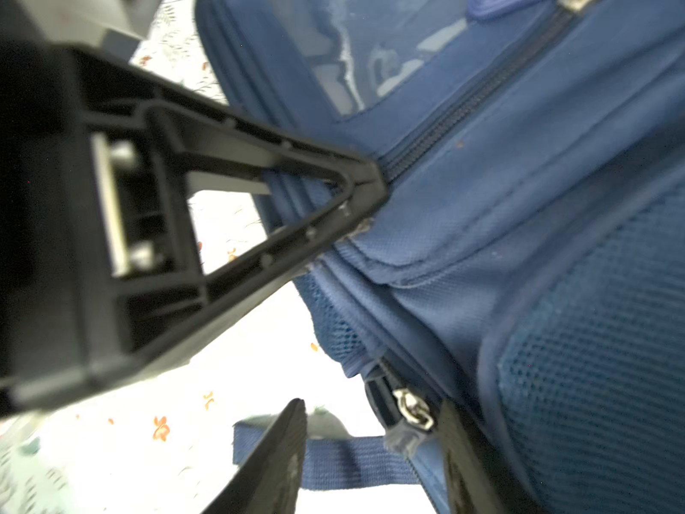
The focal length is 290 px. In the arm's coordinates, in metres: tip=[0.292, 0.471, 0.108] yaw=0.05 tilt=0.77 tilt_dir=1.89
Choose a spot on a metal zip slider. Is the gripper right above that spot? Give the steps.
Metal zip slider: at (413, 416)
Where the gripper would land: (378, 409)
Error right in the picture ≈ 0.013 m
Error up in the picture ≈ 0.000 m
Picture right, in the arm's axes = (cos(yaw), sin(yaw)) = (cos(0.05), sin(0.05)) = (0.999, 0.050)
Picture up, in the arm's axes = (-sin(yaw), cos(yaw)) = (-0.050, 0.999)
Move = error right × picture right + error up × picture up = 0.013 × (0.999, 0.050) + 0.000 × (-0.050, 0.999) = (0.013, 0.001) m
Goal = tip + move = (0.292, 0.471) + (0.013, 0.001) = (0.305, 0.472) m
Length of the move = √(0.013² + 0.001²) = 0.013 m
Lined up (within 0.02 m)? 0.013 < 0.02, so yes
